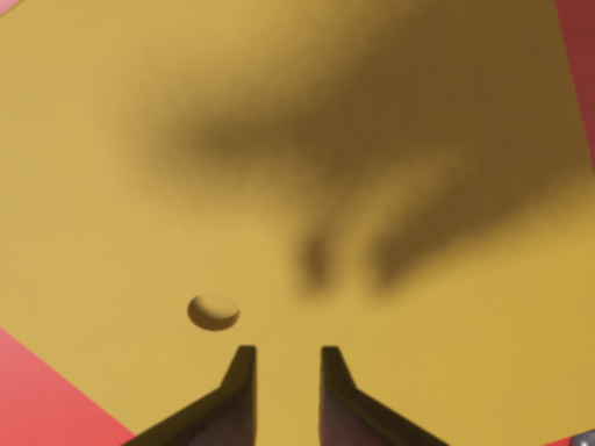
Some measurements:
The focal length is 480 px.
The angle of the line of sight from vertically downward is 32 deg.
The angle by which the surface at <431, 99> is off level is 0 deg.
